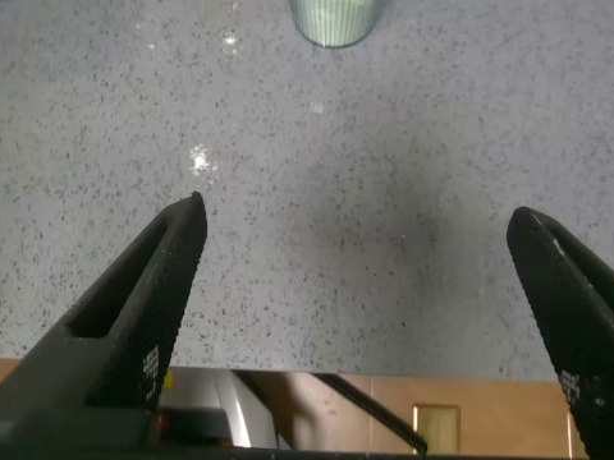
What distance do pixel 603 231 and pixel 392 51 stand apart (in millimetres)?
214

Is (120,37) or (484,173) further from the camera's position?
(120,37)

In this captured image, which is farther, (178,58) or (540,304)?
(178,58)

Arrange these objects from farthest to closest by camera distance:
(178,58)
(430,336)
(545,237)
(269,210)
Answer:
(178,58) > (269,210) > (430,336) > (545,237)

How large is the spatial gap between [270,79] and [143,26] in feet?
0.388

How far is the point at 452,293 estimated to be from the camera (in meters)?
0.297

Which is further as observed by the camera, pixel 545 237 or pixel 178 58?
pixel 178 58

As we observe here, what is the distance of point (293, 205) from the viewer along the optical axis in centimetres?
31.5

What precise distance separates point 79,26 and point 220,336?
11.18 inches

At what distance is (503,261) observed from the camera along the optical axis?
29.9cm

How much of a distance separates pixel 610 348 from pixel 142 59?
0.368m

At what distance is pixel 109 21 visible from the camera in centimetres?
35.3

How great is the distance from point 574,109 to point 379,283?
0.686ft

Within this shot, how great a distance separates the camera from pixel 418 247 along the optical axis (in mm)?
305

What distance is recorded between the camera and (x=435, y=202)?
31.0 cm

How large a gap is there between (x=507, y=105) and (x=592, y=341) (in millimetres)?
288

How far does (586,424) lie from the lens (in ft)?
0.274

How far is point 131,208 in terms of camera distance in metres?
0.321

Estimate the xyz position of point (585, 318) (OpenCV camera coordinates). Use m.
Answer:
(0.059, 0.019, 0.085)

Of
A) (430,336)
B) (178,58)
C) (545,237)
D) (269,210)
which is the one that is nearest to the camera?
(545,237)

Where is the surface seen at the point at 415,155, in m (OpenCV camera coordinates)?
(0.084, -0.058, 0.318)

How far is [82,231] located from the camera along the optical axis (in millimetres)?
319

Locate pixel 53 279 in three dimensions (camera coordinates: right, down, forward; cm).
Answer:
(-18.9, 3.7, 31.3)
